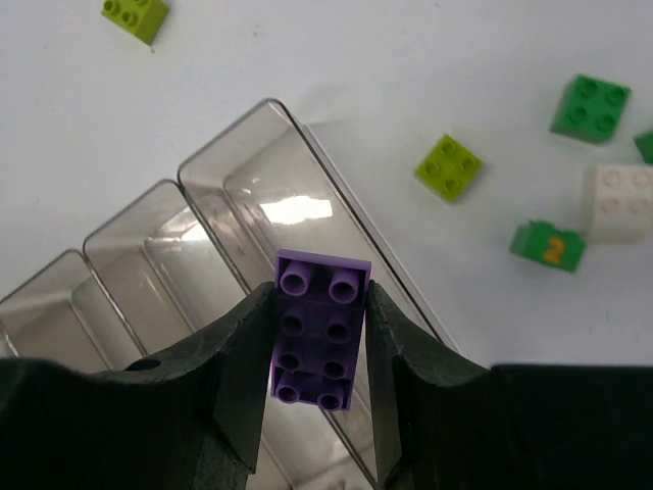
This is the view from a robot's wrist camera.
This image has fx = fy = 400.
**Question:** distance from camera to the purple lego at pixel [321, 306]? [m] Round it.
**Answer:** about 0.14 m

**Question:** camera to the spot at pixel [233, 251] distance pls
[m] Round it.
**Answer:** about 0.25 m

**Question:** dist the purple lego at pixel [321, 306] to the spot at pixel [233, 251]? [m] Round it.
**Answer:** about 0.12 m

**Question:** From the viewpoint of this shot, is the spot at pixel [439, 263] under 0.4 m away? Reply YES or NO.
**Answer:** YES

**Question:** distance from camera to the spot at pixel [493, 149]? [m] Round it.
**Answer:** about 0.27 m

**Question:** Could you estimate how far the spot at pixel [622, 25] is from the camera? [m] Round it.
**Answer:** about 0.25 m

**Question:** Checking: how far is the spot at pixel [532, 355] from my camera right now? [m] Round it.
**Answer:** about 0.27 m

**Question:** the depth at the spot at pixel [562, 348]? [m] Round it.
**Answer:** about 0.27 m

